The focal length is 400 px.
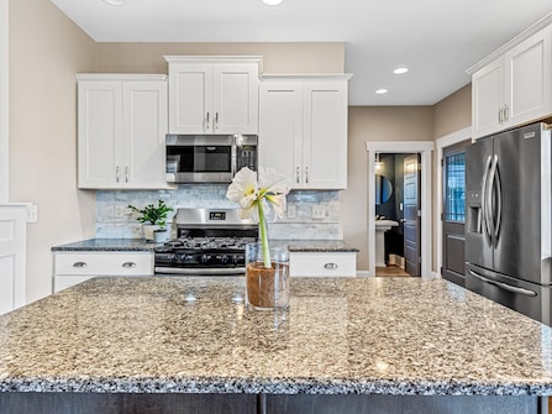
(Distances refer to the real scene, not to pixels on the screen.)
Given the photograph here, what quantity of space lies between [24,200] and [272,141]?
1.87 metres

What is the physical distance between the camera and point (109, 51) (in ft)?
12.0

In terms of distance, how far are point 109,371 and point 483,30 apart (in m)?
3.75

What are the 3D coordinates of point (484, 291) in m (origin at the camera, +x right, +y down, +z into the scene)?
(1.53, 0.61, 2.95)

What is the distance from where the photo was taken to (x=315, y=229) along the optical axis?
3.74 m

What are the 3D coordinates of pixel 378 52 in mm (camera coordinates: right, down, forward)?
(986, -1489, 3850)

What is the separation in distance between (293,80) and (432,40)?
1.33m

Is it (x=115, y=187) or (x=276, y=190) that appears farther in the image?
(x=115, y=187)

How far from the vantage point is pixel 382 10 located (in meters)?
2.98

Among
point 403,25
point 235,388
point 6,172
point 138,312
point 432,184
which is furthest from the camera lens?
point 432,184

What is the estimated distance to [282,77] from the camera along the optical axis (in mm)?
3351

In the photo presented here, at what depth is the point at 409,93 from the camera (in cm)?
543

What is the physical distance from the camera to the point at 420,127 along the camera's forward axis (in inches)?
245

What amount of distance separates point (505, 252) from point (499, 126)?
95 centimetres

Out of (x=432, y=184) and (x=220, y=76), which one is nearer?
(x=220, y=76)

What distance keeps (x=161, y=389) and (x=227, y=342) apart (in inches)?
8.6

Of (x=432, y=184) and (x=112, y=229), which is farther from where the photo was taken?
(x=432, y=184)

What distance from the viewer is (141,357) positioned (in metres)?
0.81

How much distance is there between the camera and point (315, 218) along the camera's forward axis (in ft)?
12.2

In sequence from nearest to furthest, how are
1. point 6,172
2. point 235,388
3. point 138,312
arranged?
point 235,388 < point 138,312 < point 6,172

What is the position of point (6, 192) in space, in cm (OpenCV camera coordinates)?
(-163, -9, 242)

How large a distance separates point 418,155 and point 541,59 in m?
4.08

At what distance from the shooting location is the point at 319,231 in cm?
374
